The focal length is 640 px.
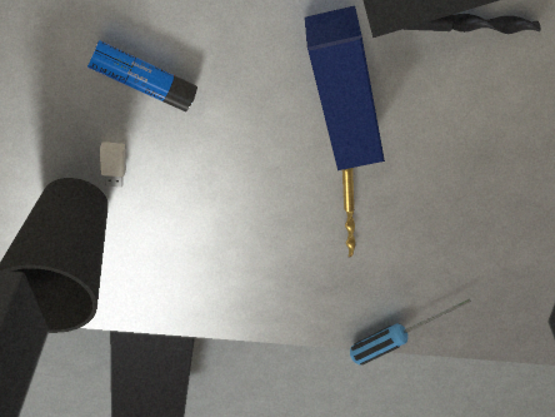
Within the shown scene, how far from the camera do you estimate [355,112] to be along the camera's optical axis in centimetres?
37.8

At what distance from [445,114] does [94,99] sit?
23.4 centimetres

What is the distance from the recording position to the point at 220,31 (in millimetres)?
385

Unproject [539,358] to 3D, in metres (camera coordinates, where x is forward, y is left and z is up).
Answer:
(0.631, -0.261, -0.149)

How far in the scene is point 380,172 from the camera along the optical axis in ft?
1.517

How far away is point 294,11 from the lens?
0.376 meters

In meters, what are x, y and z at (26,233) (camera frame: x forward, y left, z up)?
(0.417, 0.161, -0.016)

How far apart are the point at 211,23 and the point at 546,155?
25.6cm

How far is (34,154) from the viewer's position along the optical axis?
449mm

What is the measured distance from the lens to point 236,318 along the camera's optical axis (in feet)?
1.902

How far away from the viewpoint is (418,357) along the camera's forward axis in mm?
2054

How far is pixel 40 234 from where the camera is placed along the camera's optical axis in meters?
0.412
